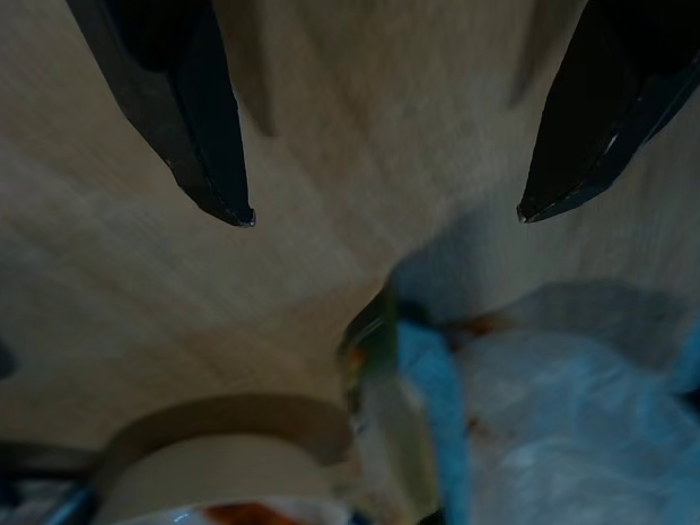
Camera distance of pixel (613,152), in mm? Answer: 76 millimeters
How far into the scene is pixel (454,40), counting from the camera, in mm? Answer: 126 millimeters
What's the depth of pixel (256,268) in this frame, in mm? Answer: 187 millimeters
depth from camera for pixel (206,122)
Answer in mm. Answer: 73 millimeters
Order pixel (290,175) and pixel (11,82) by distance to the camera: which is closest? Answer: pixel (11,82)
